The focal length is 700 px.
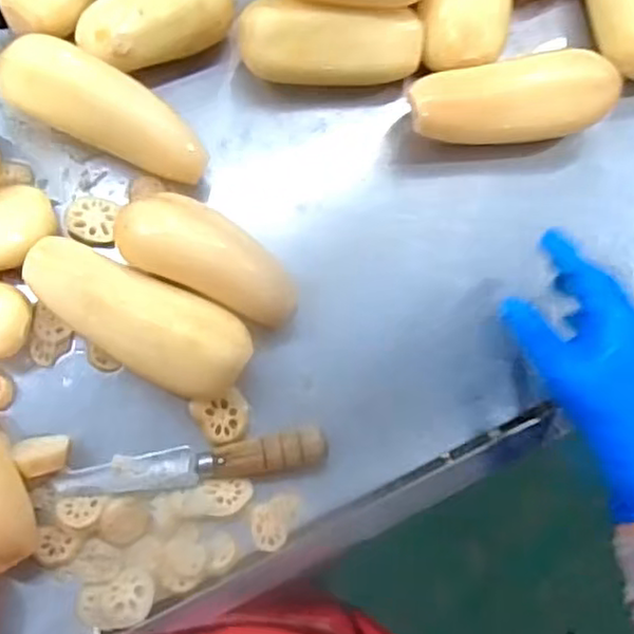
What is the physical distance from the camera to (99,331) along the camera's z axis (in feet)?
1.658

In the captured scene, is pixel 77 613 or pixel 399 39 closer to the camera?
pixel 77 613

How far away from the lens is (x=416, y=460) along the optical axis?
562 millimetres

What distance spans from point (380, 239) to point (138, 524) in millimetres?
298

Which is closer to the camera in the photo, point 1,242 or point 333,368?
point 1,242

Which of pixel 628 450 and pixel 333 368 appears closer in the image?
pixel 628 450

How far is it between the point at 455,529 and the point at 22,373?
1030mm

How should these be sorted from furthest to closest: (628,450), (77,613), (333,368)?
(333,368)
(77,613)
(628,450)

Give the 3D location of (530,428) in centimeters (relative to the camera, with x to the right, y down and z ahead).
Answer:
(15.7, 8.2, 56.9)

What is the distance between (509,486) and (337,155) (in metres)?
0.930

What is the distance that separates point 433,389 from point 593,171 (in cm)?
24.0

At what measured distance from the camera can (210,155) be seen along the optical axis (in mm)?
599

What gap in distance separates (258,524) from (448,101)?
0.360m

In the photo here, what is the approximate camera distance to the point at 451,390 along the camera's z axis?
0.581m

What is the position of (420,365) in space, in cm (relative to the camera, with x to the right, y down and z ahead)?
(7.8, 3.6, 58.1)

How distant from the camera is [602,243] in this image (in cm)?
62.3

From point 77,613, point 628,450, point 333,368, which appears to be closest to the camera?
point 628,450

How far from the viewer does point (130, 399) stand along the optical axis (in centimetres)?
55.1

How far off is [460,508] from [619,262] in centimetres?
86.0

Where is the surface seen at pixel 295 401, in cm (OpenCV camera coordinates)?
(-2.0, 6.5, 56.8)

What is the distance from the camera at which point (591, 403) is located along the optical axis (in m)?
0.469

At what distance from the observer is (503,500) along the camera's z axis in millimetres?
1373

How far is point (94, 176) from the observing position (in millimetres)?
580
